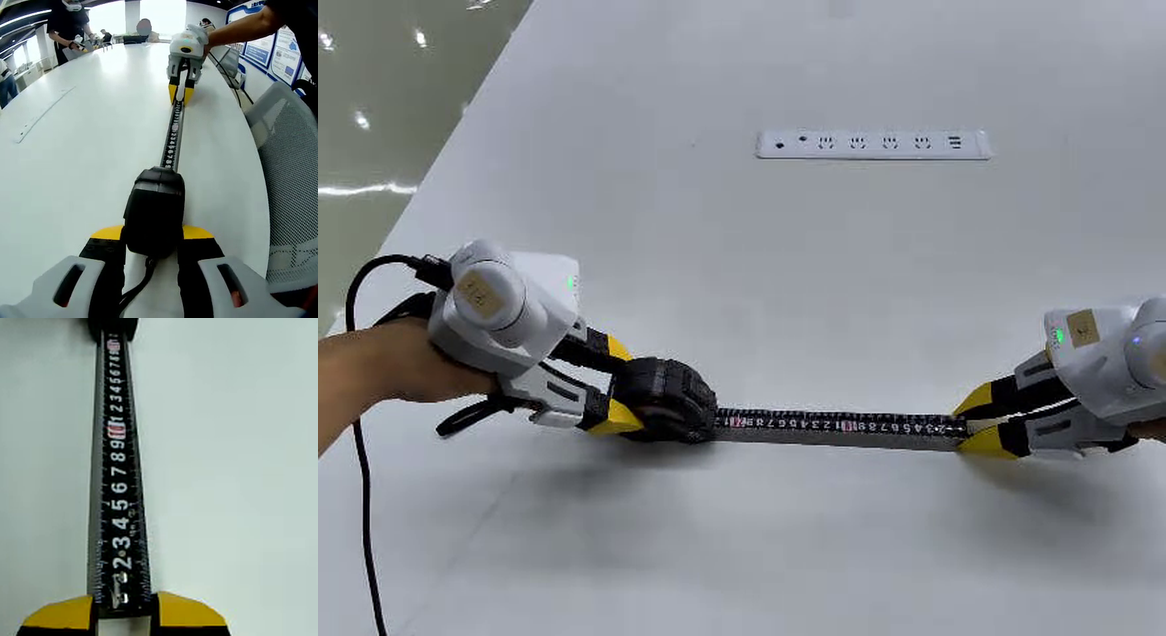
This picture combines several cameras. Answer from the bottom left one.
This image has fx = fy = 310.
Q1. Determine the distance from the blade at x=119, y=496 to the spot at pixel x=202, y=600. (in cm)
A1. 6.5

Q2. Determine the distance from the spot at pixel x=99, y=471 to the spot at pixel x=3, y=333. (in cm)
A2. 21.9

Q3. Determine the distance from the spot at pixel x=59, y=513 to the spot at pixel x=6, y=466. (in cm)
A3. 4.9

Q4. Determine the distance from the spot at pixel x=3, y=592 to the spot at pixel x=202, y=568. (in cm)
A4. 9.6

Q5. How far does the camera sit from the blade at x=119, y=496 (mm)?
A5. 150

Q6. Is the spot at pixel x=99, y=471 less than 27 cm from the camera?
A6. Yes

